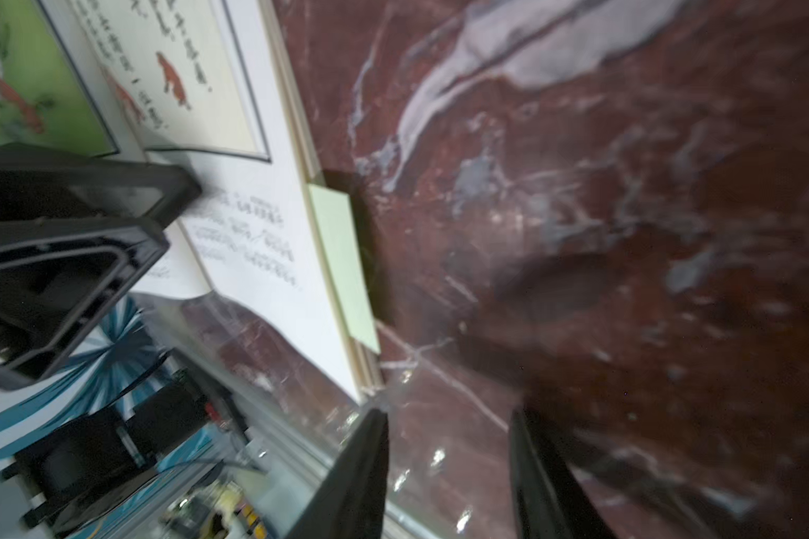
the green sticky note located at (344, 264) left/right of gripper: Left
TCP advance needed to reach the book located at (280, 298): 69 millimeters
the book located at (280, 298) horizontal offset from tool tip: 79 millimeters left
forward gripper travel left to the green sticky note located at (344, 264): 36 millimeters
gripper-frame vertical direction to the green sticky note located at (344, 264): Up
